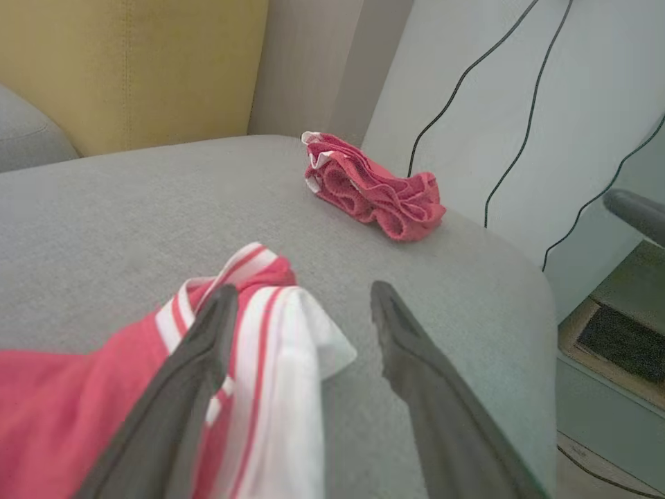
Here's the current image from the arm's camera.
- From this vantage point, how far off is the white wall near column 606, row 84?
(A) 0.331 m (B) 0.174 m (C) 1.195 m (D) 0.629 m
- (D) 0.629 m
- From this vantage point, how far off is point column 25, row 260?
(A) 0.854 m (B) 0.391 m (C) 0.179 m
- (C) 0.179 m
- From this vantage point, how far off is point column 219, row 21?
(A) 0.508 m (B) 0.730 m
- (A) 0.508 m
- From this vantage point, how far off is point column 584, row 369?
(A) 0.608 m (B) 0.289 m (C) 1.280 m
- (A) 0.608 m
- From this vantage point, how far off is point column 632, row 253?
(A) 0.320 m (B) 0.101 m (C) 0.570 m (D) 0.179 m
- (C) 0.570 m
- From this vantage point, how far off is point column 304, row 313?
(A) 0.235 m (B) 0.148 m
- (B) 0.148 m
